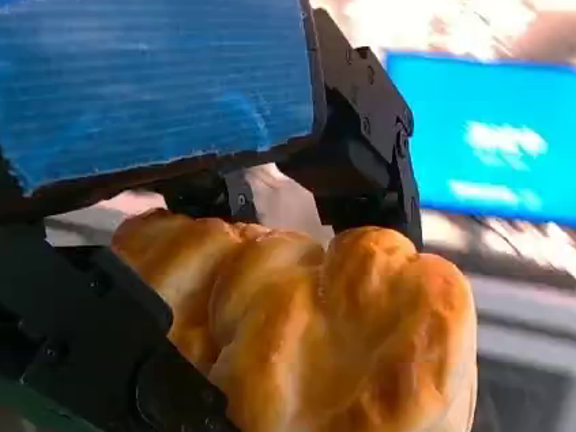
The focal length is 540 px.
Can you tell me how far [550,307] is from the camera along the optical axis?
976 millimetres

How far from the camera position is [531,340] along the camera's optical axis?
999 millimetres

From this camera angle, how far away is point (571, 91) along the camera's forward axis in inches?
44.44

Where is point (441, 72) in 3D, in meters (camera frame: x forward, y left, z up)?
(1.146, -0.333, 0.308)

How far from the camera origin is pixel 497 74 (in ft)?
3.754

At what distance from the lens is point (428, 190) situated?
119.8 cm

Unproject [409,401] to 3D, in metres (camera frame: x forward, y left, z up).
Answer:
(0.105, -0.024, -0.037)

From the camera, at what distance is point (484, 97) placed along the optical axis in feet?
3.784

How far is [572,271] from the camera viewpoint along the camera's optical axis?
125.3 centimetres

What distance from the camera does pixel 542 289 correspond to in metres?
1.051

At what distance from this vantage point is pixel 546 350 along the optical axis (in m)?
0.998
